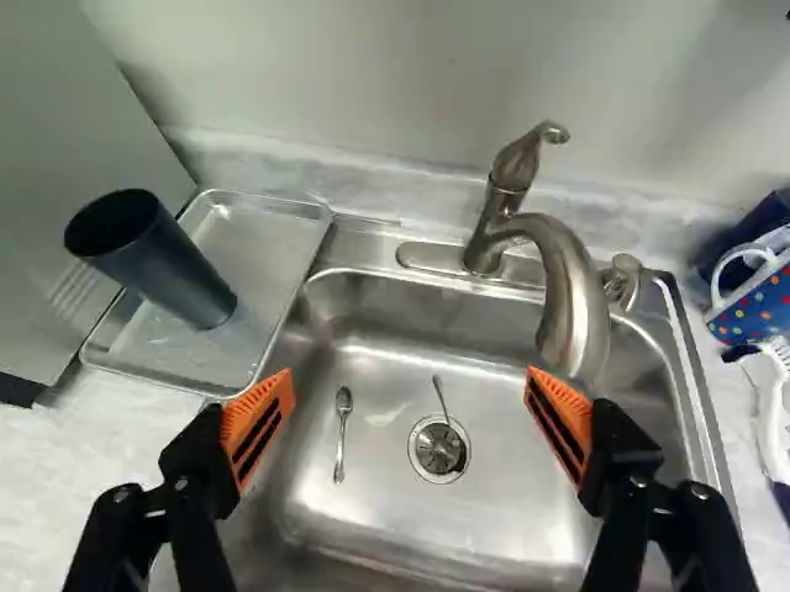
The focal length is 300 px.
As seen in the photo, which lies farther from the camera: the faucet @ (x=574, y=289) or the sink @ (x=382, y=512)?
the sink
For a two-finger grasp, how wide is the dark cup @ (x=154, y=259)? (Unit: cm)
8.1 centimetres
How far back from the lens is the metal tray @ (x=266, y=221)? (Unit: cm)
49.9 centimetres
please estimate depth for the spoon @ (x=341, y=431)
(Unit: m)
0.534 metres
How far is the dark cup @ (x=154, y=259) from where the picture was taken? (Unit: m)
0.285 metres
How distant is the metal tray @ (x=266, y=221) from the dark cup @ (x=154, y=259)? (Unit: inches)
9.3 inches
